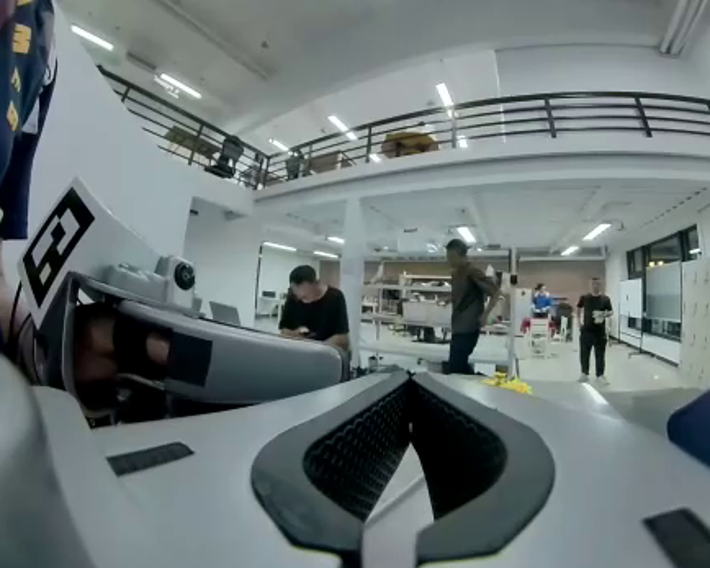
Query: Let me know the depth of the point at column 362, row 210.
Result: 3.41 m
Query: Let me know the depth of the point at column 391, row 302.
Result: 3.71 m
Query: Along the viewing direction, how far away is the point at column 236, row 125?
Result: 5.61 m
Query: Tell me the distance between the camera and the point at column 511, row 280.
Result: 2.31 m
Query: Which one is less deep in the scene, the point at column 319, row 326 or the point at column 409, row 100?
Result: the point at column 319, row 326
